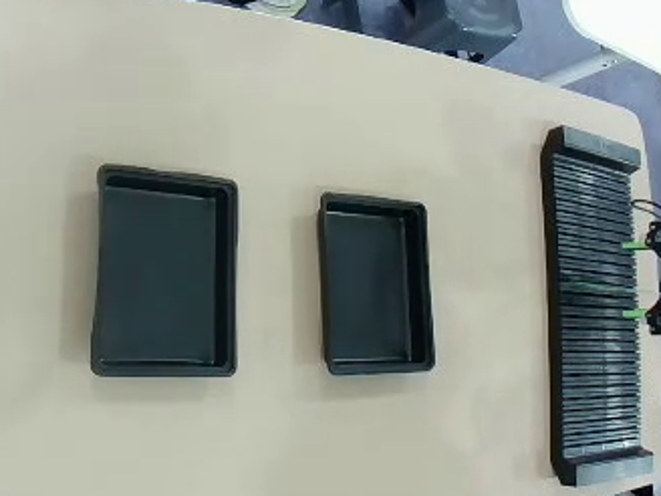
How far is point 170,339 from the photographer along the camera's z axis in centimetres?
67.0

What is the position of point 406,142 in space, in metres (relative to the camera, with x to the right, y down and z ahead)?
(0.090, -0.126, 0.858)

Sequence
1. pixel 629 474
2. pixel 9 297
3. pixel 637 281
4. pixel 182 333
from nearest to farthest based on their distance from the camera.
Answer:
pixel 9 297, pixel 182 333, pixel 629 474, pixel 637 281

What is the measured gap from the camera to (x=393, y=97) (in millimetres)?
859

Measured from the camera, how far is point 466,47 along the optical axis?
5.529 feet

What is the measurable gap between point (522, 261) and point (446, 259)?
0.133 meters

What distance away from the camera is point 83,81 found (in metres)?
0.666

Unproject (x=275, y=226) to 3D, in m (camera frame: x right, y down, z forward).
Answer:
(-0.057, -0.022, 0.750)

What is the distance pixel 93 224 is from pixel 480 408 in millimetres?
502

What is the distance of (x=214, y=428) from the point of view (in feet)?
2.237

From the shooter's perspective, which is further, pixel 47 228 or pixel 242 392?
pixel 242 392

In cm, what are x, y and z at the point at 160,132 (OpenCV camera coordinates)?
(-16.6, -11.6, 69.9)

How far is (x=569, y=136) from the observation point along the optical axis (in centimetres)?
95.3

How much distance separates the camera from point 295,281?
2.470ft

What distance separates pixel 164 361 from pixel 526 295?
19.32 inches

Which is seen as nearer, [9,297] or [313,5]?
[9,297]

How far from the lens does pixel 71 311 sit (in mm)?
628

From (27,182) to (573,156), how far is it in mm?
705

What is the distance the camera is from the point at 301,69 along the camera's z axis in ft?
2.615

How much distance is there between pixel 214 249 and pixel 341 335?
16.8 cm

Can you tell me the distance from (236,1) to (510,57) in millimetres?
1036

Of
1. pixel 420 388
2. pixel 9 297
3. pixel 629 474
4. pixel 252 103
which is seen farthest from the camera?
pixel 629 474

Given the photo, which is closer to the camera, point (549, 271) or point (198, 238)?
point (198, 238)
